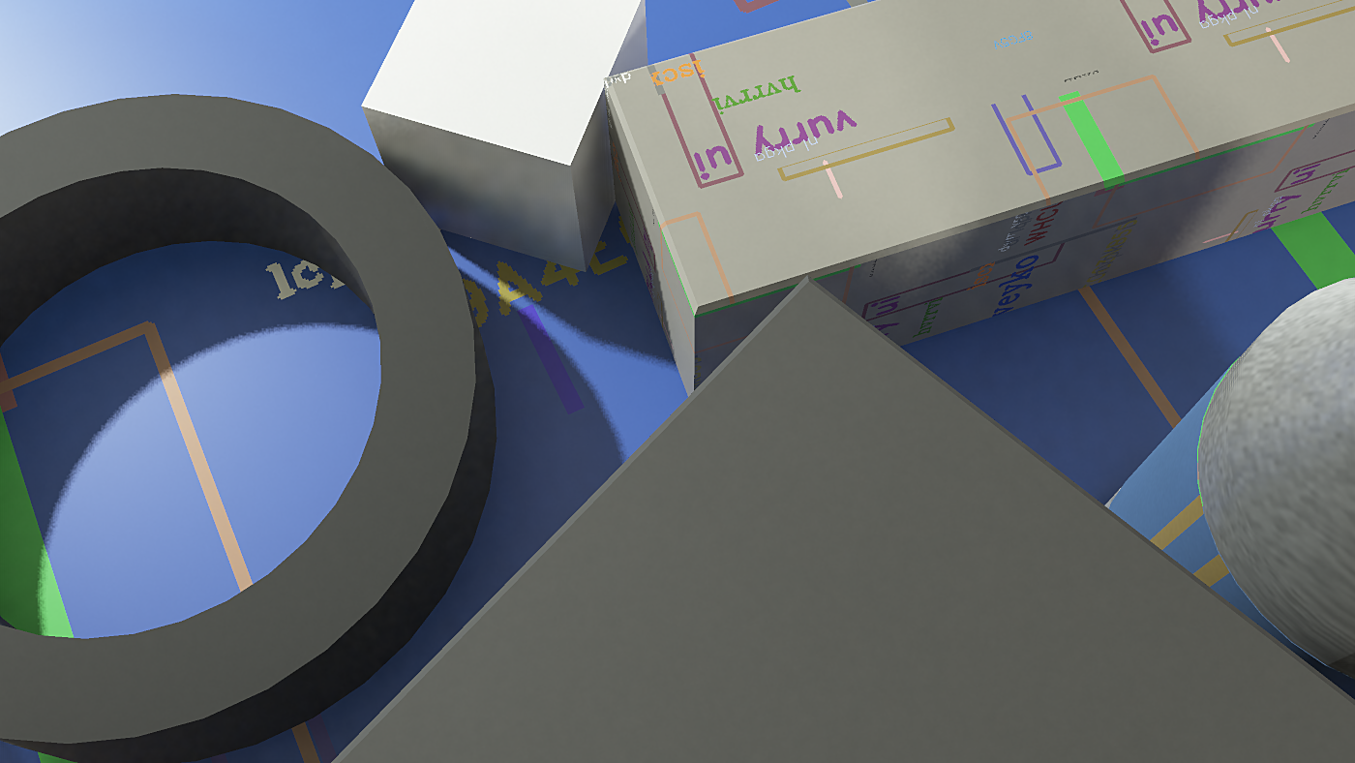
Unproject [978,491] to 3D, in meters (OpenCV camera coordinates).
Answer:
(0.029, 0.010, 0.128)

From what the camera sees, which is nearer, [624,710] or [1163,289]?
[624,710]

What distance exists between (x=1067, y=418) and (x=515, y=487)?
0.092 metres

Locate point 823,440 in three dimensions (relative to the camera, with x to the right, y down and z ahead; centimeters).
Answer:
(1.4, 0.6, 13.0)

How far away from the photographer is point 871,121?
203 millimetres

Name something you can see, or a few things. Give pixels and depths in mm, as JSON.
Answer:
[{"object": "cube", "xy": [508, 117], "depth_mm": 208}]

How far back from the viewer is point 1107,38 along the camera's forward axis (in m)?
0.208

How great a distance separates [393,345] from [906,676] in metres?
0.109

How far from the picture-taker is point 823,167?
7.85 inches

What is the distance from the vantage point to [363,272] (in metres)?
0.209

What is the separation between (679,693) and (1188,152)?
126 millimetres

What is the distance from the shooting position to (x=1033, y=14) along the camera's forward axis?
21.0 cm

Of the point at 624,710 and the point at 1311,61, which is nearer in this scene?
the point at 624,710

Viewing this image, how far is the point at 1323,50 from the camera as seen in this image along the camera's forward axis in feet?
0.679

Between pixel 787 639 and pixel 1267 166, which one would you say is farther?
pixel 1267 166

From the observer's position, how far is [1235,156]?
8.04 inches

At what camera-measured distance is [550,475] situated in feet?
0.726

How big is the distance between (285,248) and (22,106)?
0.061 metres
